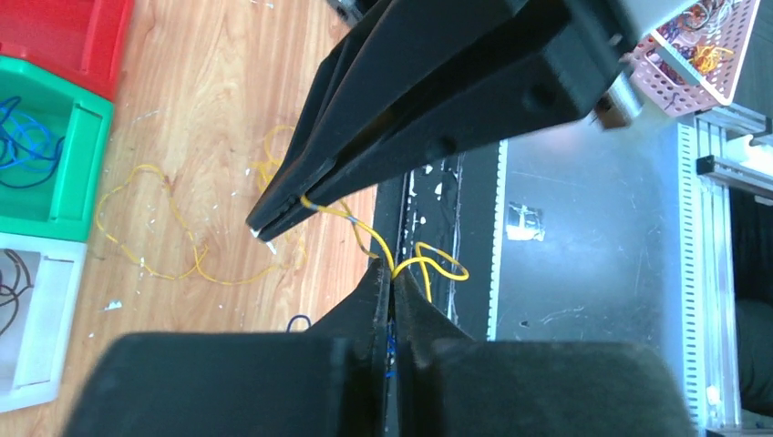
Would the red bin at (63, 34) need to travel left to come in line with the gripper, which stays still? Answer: No.
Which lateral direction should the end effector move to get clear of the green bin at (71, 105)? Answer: Right.
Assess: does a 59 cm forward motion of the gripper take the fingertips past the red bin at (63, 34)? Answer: Yes.
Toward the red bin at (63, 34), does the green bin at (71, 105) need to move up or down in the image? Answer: Up.
